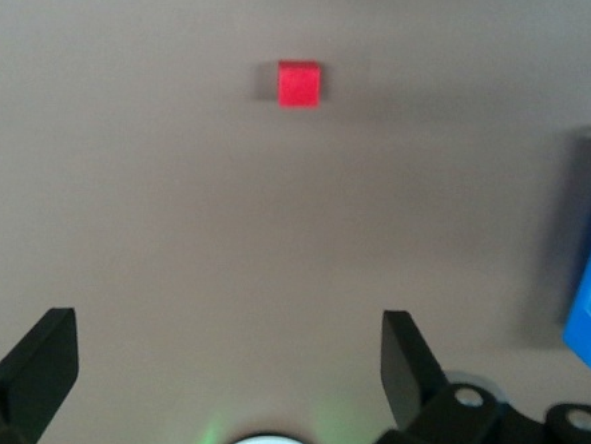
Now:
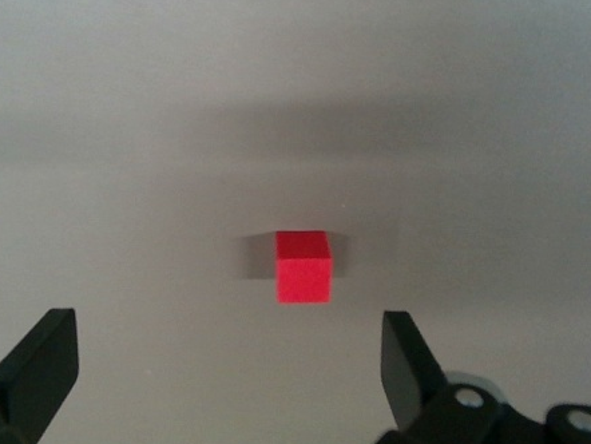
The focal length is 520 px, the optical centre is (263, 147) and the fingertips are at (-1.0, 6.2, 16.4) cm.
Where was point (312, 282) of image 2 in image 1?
[305, 87]
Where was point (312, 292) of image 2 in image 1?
[305, 96]
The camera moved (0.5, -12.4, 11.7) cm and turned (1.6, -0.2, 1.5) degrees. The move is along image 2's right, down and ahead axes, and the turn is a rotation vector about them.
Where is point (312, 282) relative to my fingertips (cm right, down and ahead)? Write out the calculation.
Match in image 1: (305, 87)
Lens distortion: small
Corrected for the turn = (305, 87) rotated by (-1.6, 0.2, -1.5) degrees = (305, 101)
Shift in y = 101 - 282 = -181 px
Pixels from centre = 101 - 147 = -46 px
Depth = (focal length · move down - pixels from centre · move ahead) / shift = (520 · (-12.4) - (-46) · 11.7) / (-181) = (-6448 - (-538.2)) / (-181) = -5909.8 / (-181) = 32.7 cm
Right of the camera = (x - centre x) · depth / focal length = (312 - 263) · 32.7 / 520 = 3.1 cm
Down from the camera = (y - centre y) · depth / focal length = (282 - 147) · 32.7 / 520 = 8.5 cm
From the fingertips = (right, down, depth) - fingertips = (3.1, 8.5, 32.7) - (-1.0, 6.2, 16.4) = (4.1, 2.3, 16.3) cm
If I closed now, would that point be between the fingertips? no
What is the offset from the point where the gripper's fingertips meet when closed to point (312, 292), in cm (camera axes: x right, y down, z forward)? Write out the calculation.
Match in image 1: (305, 96)
Lens distortion: small
Corrected for the turn = (305, 96) rotated by (-1.6, 0.2, -1.5) degrees = (306, 110)
Shift in y = 110 - 292 = -182 px
Pixels from centre = 110 - 147 = -37 px
Depth = (focal length · move down - pixels from centre · move ahead) / shift = (520 · (-12.4) - (-37) · 11.7) / (-182) = (-6448 - (-432.9)) / (-182) = -6015.1 / (-182) = 33.1 cm
Right of the camera = (x - centre x) · depth / focal length = (312 - 263) · 33.1 / 520 = 3.1 cm
Down from the camera = (y - centre y) · depth / focal length = (292 - 147) · 33.1 / 520 = 9.2 cm
From the fingertips = (right, down, depth) - fingertips = (3.1, 9.2, 33.1) - (-1.0, 6.2, 16.4) = (4.1, 3.0, 16.7) cm
If I closed now, would that point be between the fingertips? no
